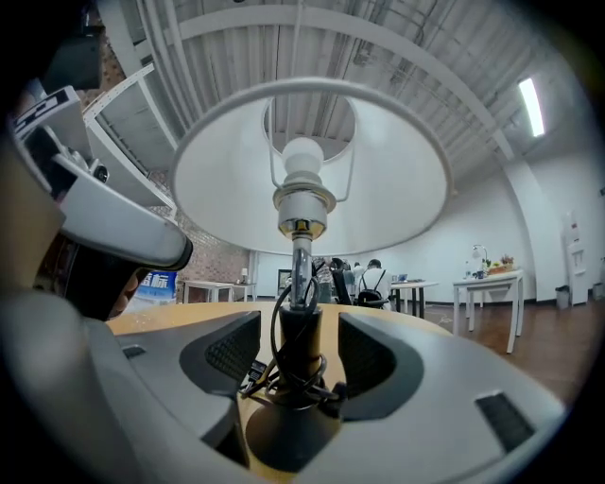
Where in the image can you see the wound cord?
(281, 372)

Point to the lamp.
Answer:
[302,179]

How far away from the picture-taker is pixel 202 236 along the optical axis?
2287 millimetres

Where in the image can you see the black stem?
(300, 327)

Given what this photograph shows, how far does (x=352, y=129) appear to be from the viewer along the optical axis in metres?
1.654

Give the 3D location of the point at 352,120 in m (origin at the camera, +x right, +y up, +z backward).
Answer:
(0.680, 1.618, -1.524)

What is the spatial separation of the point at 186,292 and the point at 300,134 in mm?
2873

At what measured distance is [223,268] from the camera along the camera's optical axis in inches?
126.38

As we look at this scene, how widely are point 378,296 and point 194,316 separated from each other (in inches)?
58.59

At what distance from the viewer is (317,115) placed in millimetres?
1502

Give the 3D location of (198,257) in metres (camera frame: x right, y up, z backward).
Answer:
(-1.796, -0.301, -2.169)

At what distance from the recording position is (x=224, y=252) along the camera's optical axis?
3262 mm

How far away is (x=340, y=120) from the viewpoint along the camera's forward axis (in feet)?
5.069

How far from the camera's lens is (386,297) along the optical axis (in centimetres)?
131.1

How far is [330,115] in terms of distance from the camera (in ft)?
4.855
